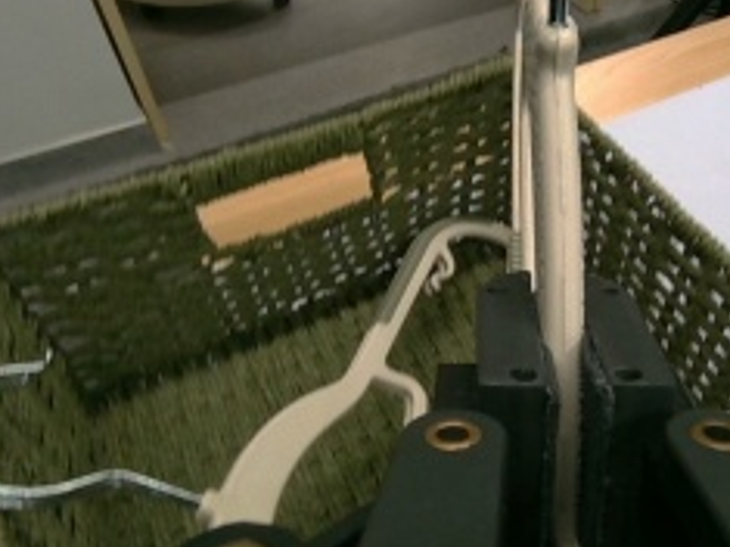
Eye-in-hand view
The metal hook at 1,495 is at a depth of 21.0 centimetres.
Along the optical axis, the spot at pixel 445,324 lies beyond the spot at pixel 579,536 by 28.6 centimetres.
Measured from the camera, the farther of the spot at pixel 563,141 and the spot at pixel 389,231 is the spot at pixel 389,231.
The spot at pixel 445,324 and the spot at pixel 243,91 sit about 137.9 centimetres from each other.
